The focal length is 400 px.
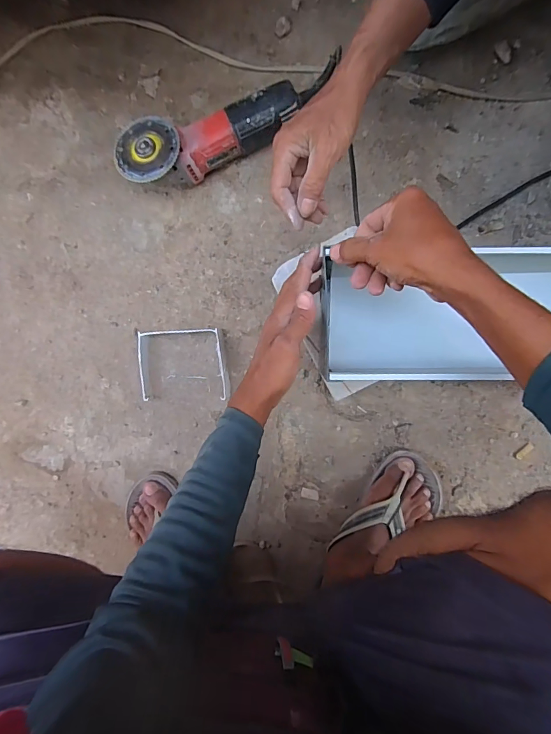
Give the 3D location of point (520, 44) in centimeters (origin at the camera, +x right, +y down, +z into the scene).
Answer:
(33.9, -44.7, 55.2)

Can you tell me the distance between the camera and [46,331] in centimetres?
64.4

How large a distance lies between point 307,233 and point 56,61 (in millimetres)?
485

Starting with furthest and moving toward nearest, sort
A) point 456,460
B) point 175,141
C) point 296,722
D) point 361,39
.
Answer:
point 456,460 > point 175,141 > point 361,39 > point 296,722

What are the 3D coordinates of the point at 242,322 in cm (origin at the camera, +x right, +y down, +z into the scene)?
(-5.2, -6.9, 61.6)

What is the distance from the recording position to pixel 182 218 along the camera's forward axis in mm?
628

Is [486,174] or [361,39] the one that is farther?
[486,174]

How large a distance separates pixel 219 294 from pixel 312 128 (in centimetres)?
29.4

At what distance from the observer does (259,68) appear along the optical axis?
0.594 meters

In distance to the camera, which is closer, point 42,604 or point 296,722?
point 296,722

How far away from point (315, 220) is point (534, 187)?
1.166 ft

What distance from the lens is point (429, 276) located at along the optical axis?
32.5 centimetres

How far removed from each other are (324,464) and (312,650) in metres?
0.287

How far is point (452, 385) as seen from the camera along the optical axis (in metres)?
0.584

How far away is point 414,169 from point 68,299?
0.566 m

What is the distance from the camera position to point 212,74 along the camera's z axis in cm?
60.7

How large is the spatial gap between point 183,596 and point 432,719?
0.690 ft

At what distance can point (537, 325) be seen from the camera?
279 mm

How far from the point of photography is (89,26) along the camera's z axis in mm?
624

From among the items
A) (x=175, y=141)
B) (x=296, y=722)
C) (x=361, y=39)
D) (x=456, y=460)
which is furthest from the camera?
(x=456, y=460)

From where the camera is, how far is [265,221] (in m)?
0.603

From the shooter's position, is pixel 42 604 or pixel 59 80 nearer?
pixel 42 604

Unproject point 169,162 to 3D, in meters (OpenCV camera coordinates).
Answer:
(-0.145, -0.280, 0.543)
